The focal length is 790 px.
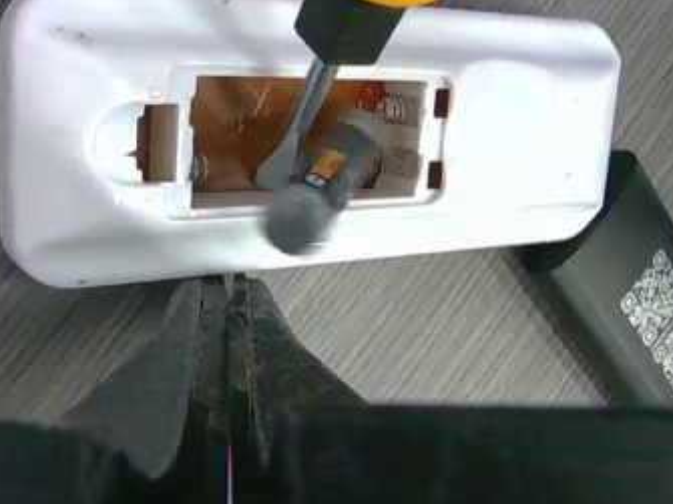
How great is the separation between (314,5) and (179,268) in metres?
0.053

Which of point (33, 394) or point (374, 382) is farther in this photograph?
point (374, 382)

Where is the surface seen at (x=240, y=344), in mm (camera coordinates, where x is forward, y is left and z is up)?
(105, 13, -12)

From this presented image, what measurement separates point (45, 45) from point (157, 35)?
0.017 metres

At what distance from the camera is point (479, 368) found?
0.655 ft

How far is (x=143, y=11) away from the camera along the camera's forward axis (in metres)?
0.117

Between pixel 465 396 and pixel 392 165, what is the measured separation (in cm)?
7.4

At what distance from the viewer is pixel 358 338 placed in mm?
177

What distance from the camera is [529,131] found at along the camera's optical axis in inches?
6.29

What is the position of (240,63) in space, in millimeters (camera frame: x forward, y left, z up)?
(124, 16, 30)

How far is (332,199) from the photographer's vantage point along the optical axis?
127mm

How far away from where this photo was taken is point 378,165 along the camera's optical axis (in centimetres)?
14.9

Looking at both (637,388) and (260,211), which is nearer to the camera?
(260,211)

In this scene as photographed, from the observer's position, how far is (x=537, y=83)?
0.158 m

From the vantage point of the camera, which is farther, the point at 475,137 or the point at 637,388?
the point at 637,388

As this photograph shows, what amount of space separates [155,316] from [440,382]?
0.076 metres

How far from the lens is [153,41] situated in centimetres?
11.7

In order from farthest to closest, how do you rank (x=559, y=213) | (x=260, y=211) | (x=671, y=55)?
1. (x=671, y=55)
2. (x=559, y=213)
3. (x=260, y=211)

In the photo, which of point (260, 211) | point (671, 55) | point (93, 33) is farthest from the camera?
point (671, 55)

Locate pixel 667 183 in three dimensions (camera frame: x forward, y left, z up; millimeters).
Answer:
(225, -89, 19)

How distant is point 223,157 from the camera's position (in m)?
0.134

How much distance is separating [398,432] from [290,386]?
0.184ft

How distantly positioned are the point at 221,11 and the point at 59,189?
0.039m
